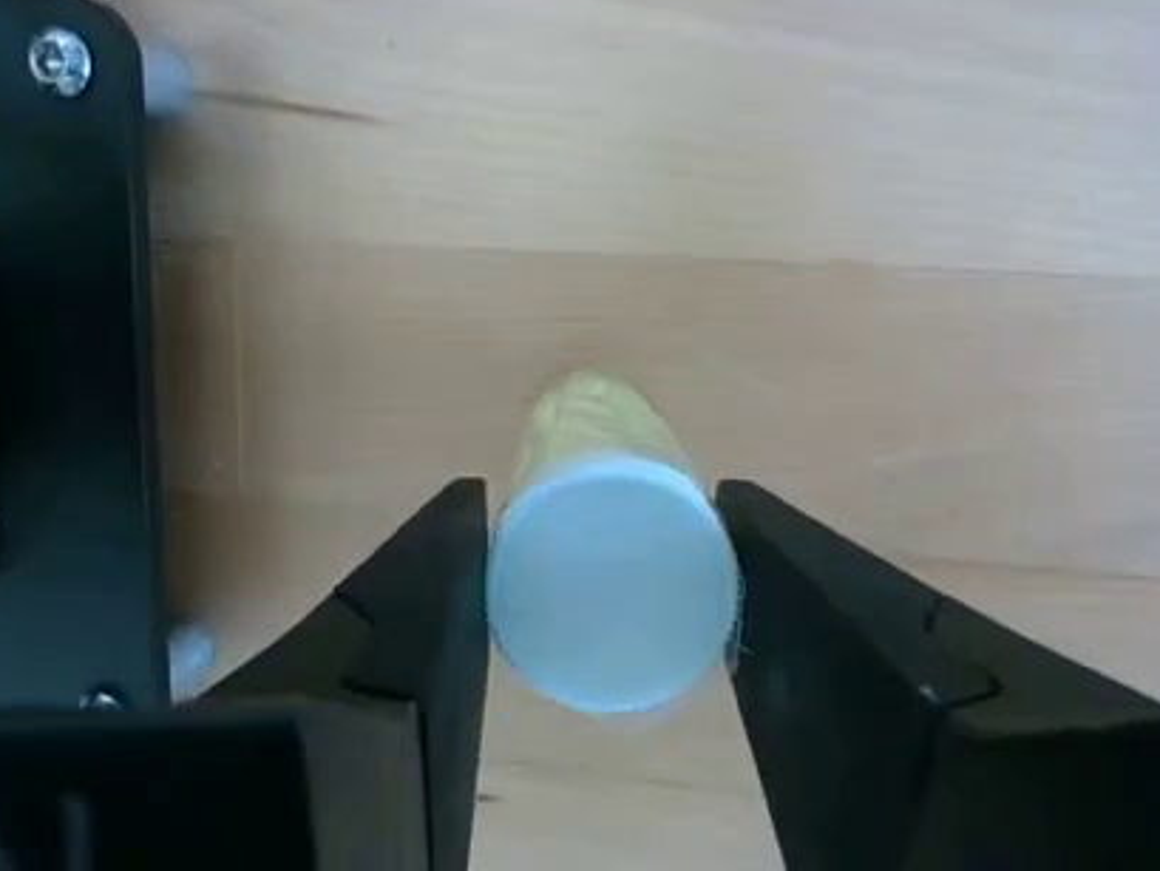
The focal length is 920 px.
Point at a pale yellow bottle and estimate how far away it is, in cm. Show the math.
Location: (608, 571)
Edge pixels: (499, 515), (738, 586)
Apparent span = √((738 - 499)² + (586 - 515)²) = 249 px
Real span ≈ 2.5 cm
Depth = focal length · real span / apparent span = 920 · 2.5 / 249 = 9.2 cm
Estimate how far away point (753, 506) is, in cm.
9.6
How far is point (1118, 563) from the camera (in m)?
0.146
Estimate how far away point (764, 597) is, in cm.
8.5
